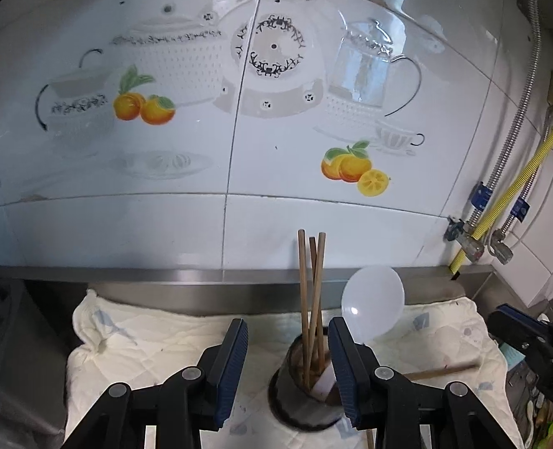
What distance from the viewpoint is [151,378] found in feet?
0.913

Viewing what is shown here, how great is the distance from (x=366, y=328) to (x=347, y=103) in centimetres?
25.4

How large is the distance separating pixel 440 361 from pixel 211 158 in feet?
1.661

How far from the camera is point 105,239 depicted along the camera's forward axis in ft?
0.902

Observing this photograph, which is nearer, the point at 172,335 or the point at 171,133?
the point at 171,133

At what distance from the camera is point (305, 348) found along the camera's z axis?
10.47 inches

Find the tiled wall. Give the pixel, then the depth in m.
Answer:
(161, 218), 0.279 m

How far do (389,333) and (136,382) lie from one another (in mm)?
427

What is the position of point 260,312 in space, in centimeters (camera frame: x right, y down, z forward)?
(-2.4, 12.7, 35.8)

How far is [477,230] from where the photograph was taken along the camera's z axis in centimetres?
38.9

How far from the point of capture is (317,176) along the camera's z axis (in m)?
0.291

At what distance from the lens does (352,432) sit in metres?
0.254

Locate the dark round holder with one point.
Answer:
[302,402]

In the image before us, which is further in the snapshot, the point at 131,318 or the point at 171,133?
the point at 131,318

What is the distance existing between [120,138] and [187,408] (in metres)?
0.253

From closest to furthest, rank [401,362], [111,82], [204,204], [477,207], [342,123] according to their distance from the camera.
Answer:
[111,82], [342,123], [204,204], [477,207], [401,362]

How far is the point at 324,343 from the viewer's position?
0.924 ft

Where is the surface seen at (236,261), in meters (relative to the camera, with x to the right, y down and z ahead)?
(-0.053, 0.048, 0.336)

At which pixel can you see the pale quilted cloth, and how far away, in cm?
[153, 343], 32.1 cm

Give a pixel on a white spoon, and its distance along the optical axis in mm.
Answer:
[371,303], 273 mm

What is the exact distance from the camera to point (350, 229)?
0.344 meters
